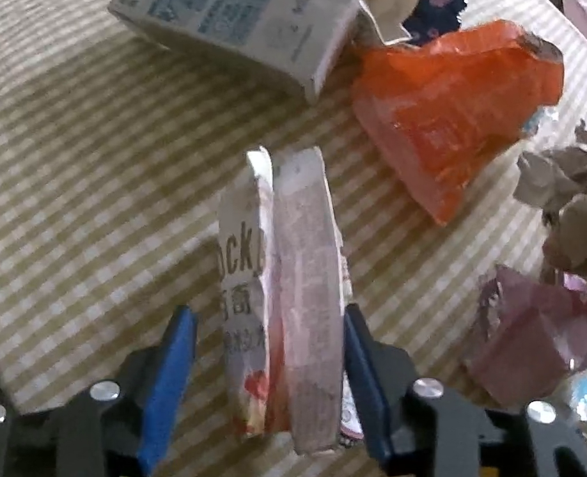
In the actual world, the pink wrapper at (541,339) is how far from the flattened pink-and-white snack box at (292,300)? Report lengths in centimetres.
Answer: About 10.0 cm.
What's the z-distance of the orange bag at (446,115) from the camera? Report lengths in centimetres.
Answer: 17.3 cm, roughly.
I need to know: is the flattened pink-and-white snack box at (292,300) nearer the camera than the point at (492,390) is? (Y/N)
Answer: Y
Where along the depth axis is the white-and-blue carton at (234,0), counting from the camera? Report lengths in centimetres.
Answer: 14.6 cm from the camera.
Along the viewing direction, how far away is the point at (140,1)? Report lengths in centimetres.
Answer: The point at (140,1) sits about 14.9 cm away.
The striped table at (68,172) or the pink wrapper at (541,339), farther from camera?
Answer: The striped table sits farther back.
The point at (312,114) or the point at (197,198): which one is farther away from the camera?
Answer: The more distant is the point at (312,114).
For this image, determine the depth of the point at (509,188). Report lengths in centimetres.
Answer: 19.8 cm from the camera.
